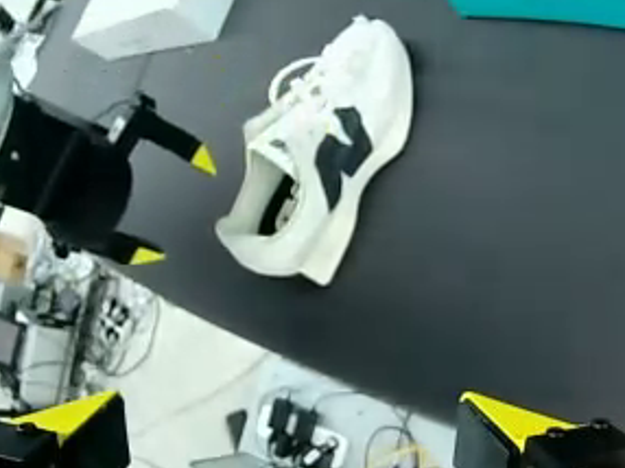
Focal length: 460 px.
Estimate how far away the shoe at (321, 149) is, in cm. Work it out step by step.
Physical span ≈ 12.5 cm
Edges: (258, 114), (371, 176)
Apparent span = sqrt((371 - 258)^2 + (176 - 114)^2) = 129 px
Distance from the camera = focal length * physical span / apparent span = 460 * 12.5 / 129 = 44.6 cm
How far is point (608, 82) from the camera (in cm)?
33.8
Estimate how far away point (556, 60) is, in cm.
37.3
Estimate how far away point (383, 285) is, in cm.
43.4
